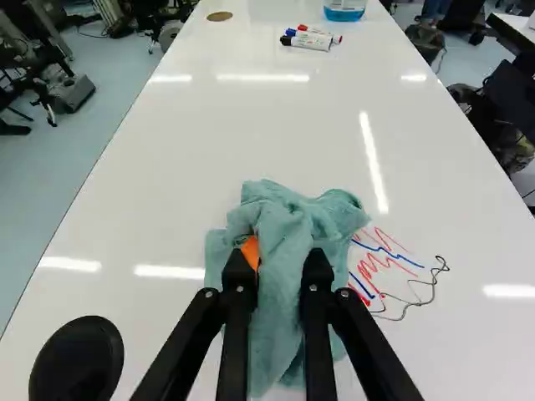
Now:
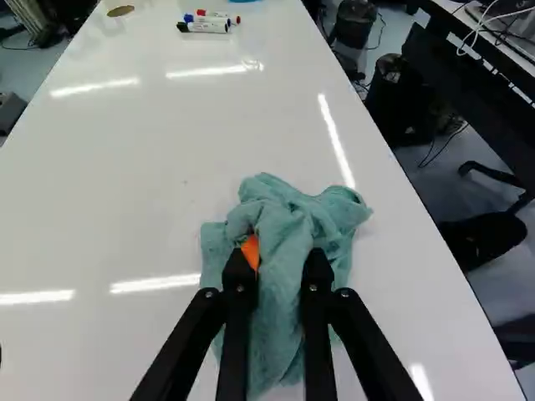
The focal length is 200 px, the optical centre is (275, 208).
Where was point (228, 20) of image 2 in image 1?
[331, 39]
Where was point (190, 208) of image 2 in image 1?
hidden
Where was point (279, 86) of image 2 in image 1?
[391, 112]
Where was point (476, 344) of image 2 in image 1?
out of view
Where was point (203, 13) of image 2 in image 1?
[305, 29]
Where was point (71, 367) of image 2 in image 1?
[204, 385]
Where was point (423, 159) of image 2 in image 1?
hidden
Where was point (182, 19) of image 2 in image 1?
[285, 33]
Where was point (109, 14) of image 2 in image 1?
[208, 18]
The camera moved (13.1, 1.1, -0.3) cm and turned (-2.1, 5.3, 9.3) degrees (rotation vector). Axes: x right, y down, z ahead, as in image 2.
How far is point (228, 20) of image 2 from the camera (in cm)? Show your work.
In image 1: (331, 39)
Lens distortion: small
Corrected for the turn = (331, 39) rotated by (2.1, -5.3, -9.3) degrees = (284, 23)
Shift in x = 284 - 228 = 56 px
Pixels from centre = 284 - 275 = 9 px
Depth = (focal length * move right - pixels from centre * move ahead) / shift = (200 * 13.1 - 9 * (-0.3)) / 56 = (2620 - (-2.7)) / 56 = 2622.7 / 56 = 46.8 cm
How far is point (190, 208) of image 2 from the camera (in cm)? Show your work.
In image 1: hidden, so can't triangulate
Depth ≈ 24.4 cm
